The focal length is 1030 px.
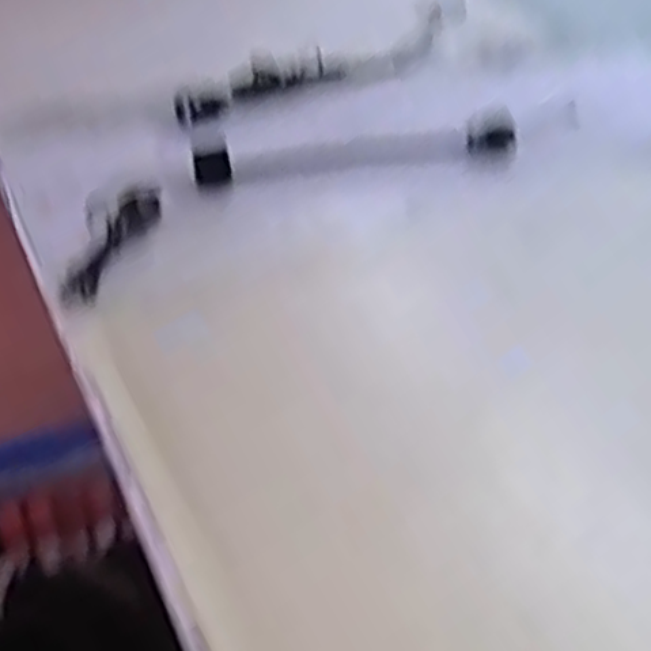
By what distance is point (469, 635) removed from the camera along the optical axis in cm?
44.3

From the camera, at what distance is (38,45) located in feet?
3.870

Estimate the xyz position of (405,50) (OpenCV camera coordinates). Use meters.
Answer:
(0.072, -0.249, 0.935)

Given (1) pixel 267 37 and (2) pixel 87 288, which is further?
(1) pixel 267 37

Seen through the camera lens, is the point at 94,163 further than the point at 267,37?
No

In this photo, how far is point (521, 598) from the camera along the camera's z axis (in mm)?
454

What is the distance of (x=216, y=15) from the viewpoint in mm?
1230

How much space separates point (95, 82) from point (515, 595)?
0.922 meters

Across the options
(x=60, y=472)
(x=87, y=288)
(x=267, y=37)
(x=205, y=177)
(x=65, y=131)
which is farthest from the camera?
(x=267, y=37)

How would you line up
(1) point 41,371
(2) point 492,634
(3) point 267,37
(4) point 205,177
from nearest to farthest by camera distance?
(2) point 492,634 → (4) point 205,177 → (3) point 267,37 → (1) point 41,371

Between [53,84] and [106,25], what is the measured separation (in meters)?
0.097

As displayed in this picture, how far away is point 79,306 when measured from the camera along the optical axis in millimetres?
608

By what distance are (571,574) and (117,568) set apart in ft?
2.074

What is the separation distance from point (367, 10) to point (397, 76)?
1.143 feet

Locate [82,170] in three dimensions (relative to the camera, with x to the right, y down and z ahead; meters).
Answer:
(-0.182, -0.116, 0.763)

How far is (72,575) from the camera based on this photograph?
98.9 cm

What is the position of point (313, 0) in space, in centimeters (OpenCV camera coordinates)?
(-1.5, -38.4, 121.7)

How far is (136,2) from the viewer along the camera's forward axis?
121.5 cm

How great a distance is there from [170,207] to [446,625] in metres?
0.361

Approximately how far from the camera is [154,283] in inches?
24.48

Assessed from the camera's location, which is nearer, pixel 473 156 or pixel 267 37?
pixel 473 156

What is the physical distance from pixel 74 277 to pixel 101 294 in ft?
0.062

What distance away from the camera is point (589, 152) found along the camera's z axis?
759 millimetres
